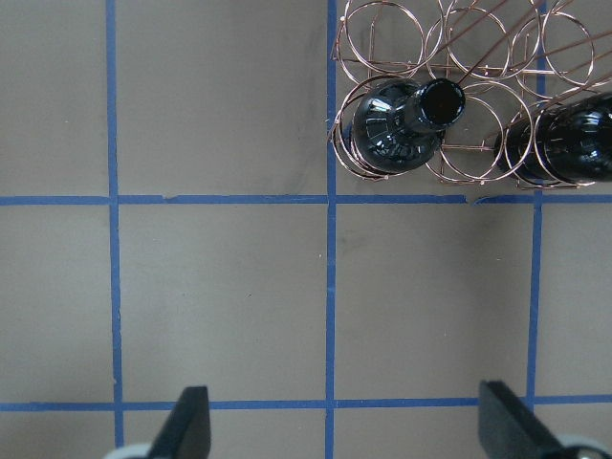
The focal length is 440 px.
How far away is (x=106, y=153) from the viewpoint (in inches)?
19.34

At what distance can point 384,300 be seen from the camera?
0.512m

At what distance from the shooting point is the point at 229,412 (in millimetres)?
517

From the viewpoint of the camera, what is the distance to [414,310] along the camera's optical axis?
1.686ft

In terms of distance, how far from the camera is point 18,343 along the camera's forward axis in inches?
19.84

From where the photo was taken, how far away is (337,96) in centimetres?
49.3

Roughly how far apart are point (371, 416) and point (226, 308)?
21.4 centimetres

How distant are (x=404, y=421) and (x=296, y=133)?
360mm

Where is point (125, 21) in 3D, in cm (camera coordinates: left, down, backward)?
(20.4, -22.4, -48.2)

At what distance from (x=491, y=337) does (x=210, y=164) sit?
381 millimetres

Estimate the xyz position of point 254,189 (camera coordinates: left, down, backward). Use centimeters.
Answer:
(6.4, -4.1, -49.9)

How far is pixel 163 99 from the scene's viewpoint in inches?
19.25

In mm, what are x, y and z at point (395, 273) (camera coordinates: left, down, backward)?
(-96, 55, -510)

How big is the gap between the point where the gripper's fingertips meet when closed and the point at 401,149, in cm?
21.0

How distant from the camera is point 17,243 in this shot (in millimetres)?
496

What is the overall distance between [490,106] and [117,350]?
0.504 metres

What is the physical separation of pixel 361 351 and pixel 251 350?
5.08 inches

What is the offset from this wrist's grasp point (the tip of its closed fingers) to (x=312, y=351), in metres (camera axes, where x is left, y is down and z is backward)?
(0.010, 0.085, -0.354)

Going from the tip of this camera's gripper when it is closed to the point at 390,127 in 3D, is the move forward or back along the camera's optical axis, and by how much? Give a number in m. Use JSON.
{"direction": "forward", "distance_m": 0.153}

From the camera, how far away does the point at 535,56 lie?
0.494m

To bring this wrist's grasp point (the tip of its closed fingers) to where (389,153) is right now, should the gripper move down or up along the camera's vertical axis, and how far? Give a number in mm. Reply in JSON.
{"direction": "up", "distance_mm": 115}

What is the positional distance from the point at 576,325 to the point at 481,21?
369 millimetres
